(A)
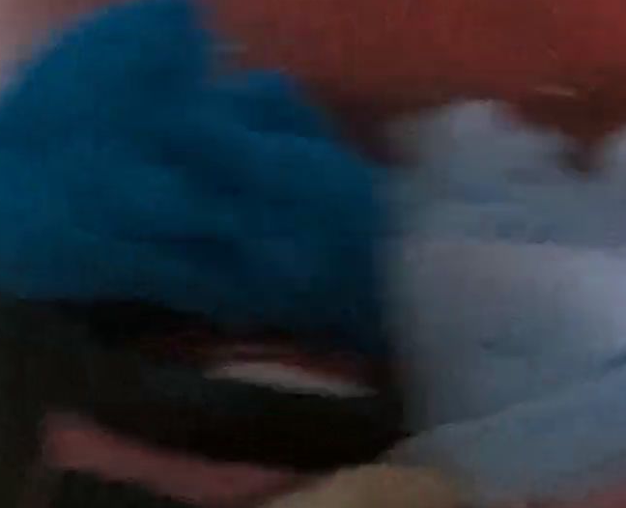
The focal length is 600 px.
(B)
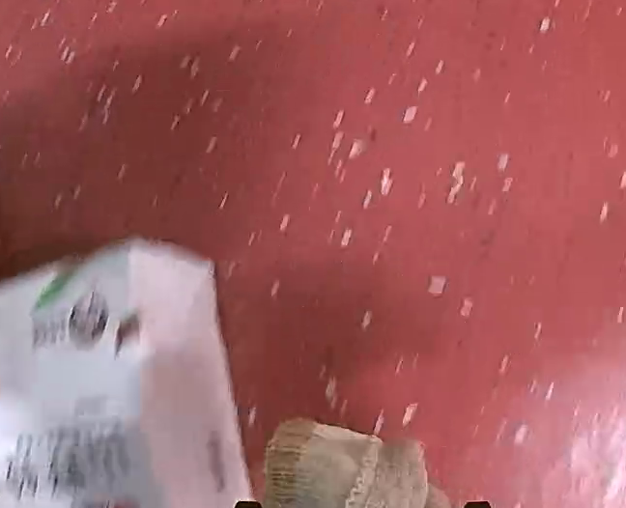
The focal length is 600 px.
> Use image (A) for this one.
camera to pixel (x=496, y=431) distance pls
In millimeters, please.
84 mm
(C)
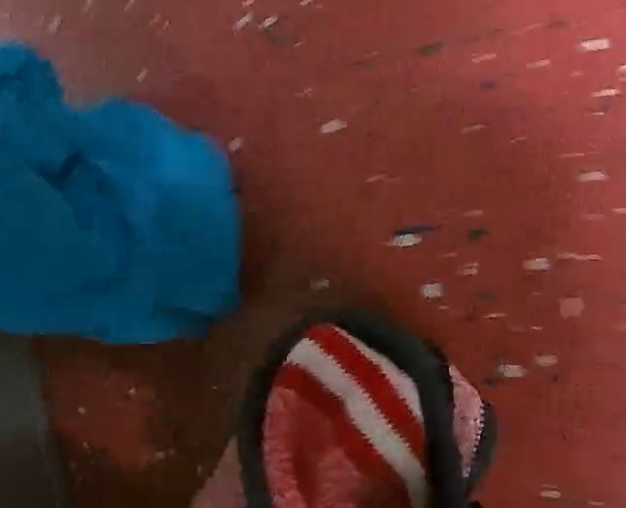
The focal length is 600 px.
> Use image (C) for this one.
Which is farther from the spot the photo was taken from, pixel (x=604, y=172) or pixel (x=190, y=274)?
pixel (x=190, y=274)
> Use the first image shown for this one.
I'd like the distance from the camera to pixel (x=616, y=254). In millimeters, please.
80 mm
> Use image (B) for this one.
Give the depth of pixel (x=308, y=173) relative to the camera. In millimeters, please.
214 mm
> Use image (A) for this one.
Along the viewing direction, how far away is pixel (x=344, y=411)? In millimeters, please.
91 mm
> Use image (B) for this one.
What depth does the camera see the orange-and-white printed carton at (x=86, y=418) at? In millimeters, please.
152 mm
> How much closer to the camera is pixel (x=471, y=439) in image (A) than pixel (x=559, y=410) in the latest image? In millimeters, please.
24 mm
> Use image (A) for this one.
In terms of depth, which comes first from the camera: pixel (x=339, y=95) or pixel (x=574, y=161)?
pixel (x=574, y=161)
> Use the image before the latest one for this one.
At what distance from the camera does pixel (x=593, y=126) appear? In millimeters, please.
193 mm
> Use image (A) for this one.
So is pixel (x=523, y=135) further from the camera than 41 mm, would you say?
yes
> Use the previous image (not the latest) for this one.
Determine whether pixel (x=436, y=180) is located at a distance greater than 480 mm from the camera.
no
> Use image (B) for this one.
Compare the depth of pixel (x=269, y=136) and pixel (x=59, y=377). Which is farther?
pixel (x=269, y=136)
